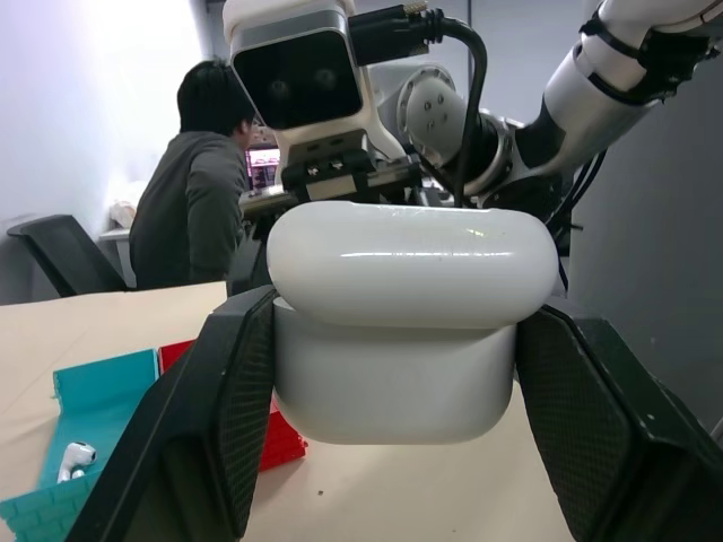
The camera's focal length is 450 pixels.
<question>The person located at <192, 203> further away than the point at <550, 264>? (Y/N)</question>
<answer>Y</answer>
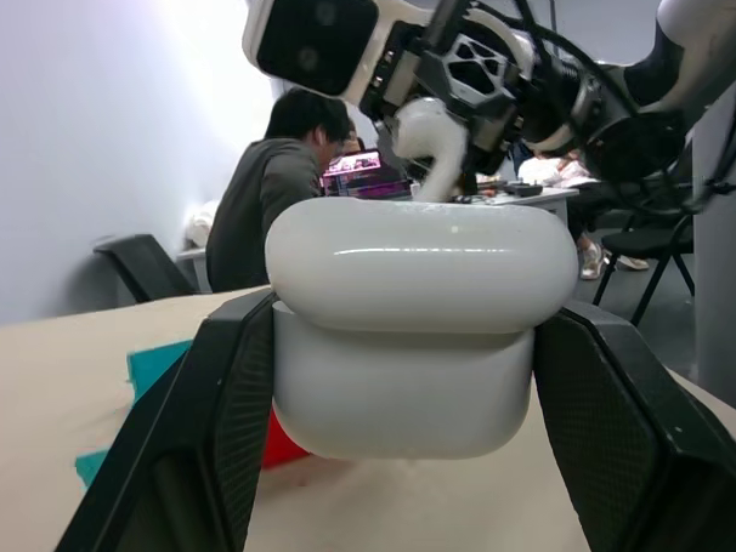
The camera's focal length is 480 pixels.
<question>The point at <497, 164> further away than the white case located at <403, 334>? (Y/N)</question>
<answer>Y</answer>
